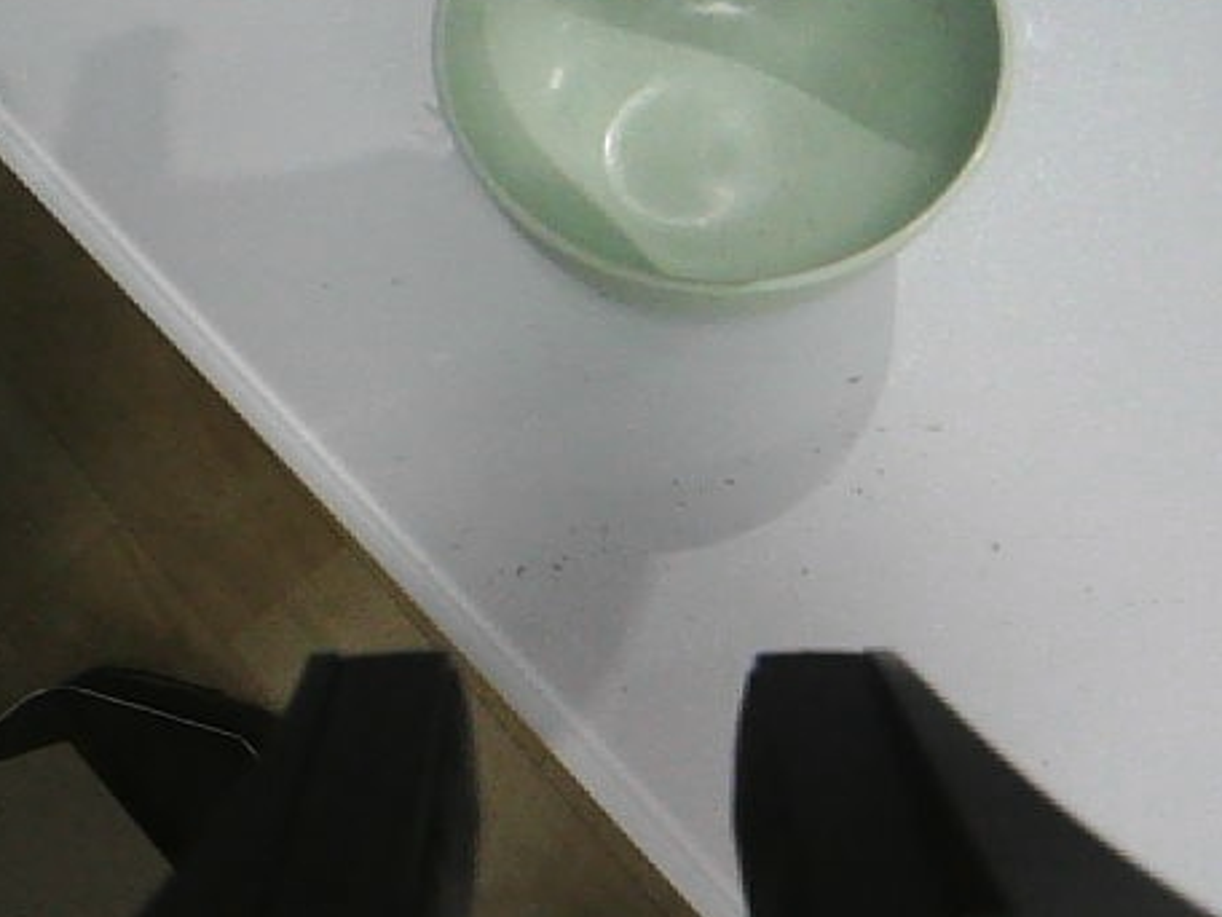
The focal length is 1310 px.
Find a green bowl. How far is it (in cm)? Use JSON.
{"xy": [719, 30], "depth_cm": 35.7}
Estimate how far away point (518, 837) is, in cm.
103.8
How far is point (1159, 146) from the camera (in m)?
0.354
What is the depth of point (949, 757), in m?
0.089
